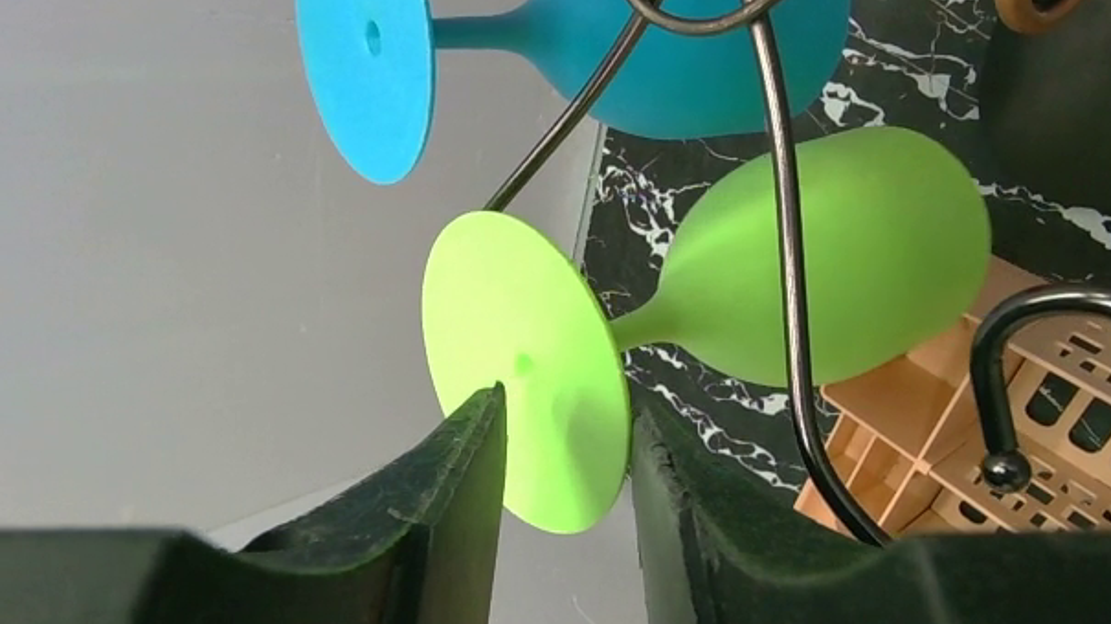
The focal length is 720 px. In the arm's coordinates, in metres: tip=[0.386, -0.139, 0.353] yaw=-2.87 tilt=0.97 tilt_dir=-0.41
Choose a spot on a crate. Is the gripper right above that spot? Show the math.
Crate: at (1091, 382)
Spot straight below the gripper: (571, 411)
Offset right in the image ≈ 0.037 m
Offset up in the image ≈ -0.053 m (measured in the arm's xy plane; from this camera angle, the point appears above the landing spot)
Image right, in the arm's axes = (cos(yaw), sin(yaw)) = (cos(-2.87), sin(-2.87)) = (-0.963, -0.268)
Image up, in the arm's axes = (-sin(yaw), cos(yaw)) = (0.268, -0.963)
Move = offset right × image right + offset up × image up = 0.037 × (-0.963, -0.268) + (-0.053) × (0.268, -0.963) = (-0.050, 0.041) m
New position = tip + move = (0.386, -0.139) + (-0.050, 0.041) = (0.336, -0.098) m
Distance to move = √((-0.050)² + 0.041²) = 0.065 m
Lined up (within 0.02 m)? 0.065 ≥ 0.02, so no
